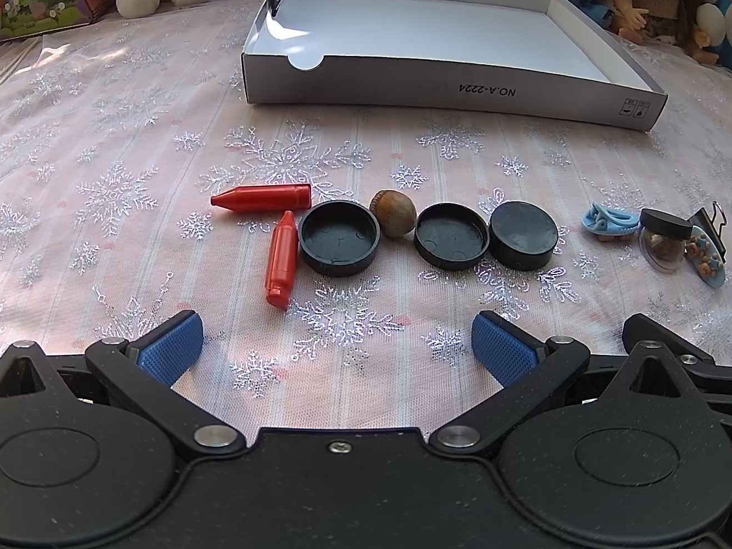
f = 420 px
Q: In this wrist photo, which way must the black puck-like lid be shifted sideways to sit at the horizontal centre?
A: left
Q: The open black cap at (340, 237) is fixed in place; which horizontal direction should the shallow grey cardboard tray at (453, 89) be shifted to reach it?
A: left
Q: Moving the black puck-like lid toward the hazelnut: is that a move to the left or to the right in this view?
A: left
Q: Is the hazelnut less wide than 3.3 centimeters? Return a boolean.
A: True
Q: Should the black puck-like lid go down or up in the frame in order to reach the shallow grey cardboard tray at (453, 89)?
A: up
